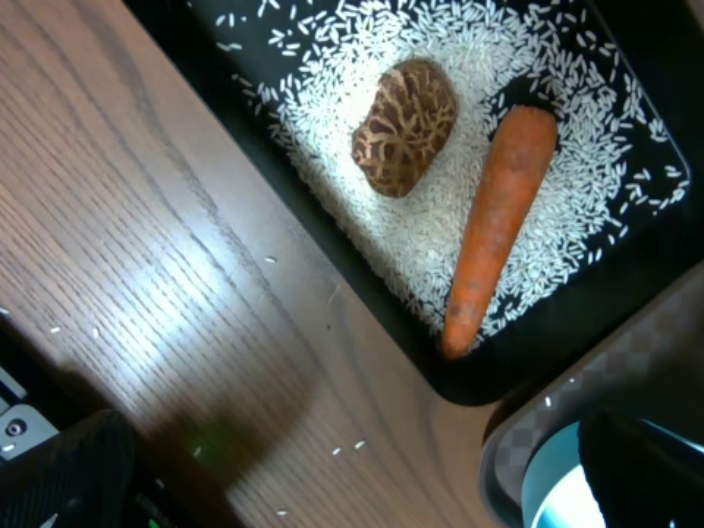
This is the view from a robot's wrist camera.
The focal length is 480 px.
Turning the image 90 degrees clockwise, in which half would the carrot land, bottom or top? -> bottom
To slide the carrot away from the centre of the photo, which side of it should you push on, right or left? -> left
